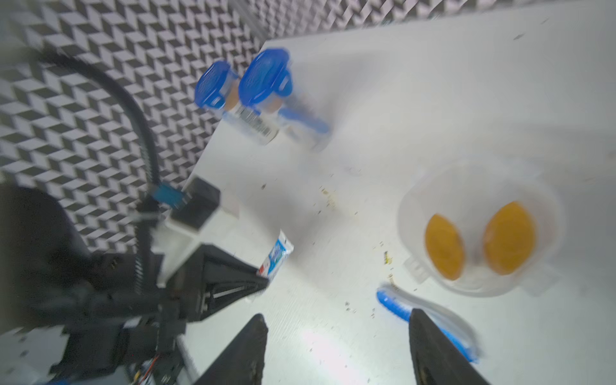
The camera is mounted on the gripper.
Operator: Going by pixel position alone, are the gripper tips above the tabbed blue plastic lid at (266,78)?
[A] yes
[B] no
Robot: [B]
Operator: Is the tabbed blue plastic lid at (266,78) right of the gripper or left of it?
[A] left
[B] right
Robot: [A]
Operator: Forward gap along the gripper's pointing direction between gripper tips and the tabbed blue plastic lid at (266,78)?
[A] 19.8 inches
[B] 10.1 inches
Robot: [B]
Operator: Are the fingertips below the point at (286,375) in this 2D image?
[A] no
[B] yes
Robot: [A]
